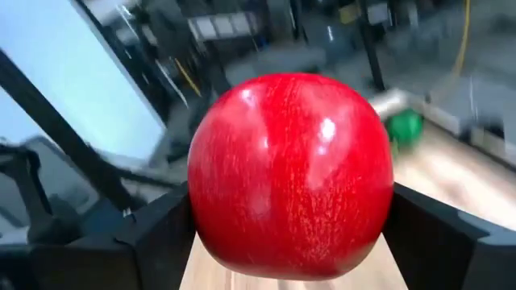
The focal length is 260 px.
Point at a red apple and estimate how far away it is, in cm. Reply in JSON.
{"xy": [290, 177], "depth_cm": 7.4}
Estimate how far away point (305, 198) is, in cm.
7.4
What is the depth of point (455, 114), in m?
1.833
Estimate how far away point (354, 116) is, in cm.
8.0
